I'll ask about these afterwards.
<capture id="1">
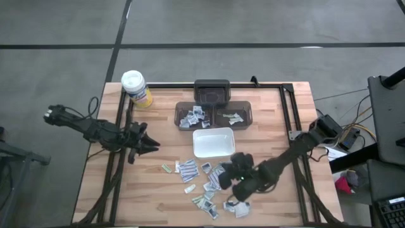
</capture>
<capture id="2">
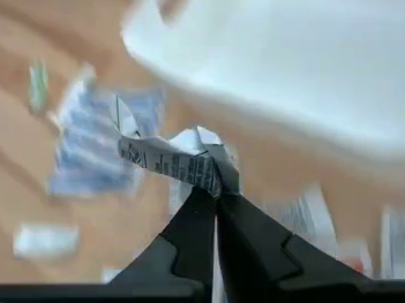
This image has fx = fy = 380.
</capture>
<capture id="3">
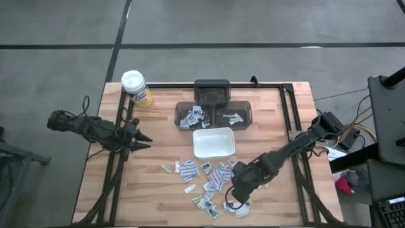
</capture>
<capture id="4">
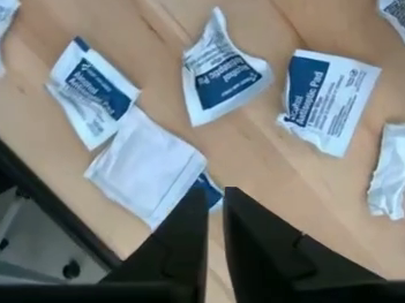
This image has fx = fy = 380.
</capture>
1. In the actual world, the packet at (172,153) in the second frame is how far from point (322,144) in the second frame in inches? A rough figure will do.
approx 6 inches
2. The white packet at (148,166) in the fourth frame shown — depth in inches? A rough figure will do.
Approximately 9 inches.
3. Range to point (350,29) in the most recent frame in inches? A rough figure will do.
The camera is 7 inches from point (350,29) in the most recent frame.
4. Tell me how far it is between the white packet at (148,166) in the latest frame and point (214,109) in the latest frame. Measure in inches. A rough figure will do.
Around 2 inches.
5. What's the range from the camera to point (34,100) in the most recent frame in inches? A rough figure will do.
Its depth is about 9 inches.
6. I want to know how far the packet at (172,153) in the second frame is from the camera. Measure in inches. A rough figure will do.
It's about 4 inches away.
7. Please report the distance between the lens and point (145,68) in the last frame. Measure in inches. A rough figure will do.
The depth is 8 inches.
